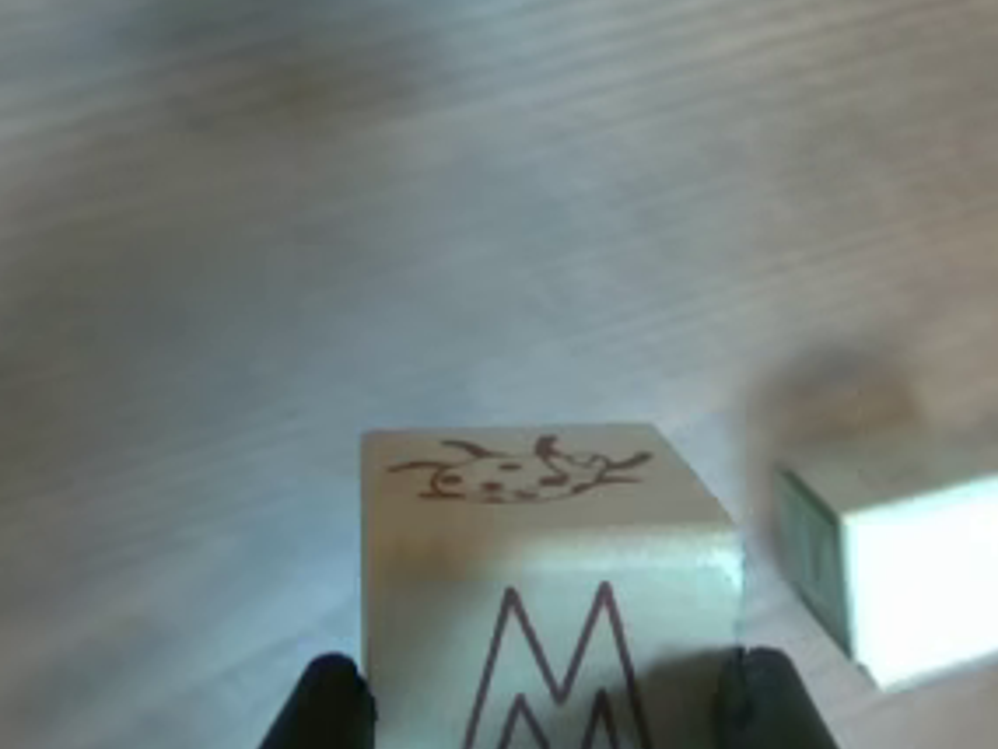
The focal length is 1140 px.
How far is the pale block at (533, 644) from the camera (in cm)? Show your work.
Physical size: about 2.9 cm
Edge pixels: (365, 650), (732, 638)
Size in pixels = sqrt((732 - 365)^2 + (650 - 638)^2) = 367 px
Depth = focal length * physical size / size in pixels = 1140 * 2.9 / 367 = 9.0 cm
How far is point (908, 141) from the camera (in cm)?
19.8
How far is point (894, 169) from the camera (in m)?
0.199
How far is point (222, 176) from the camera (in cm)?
17.8
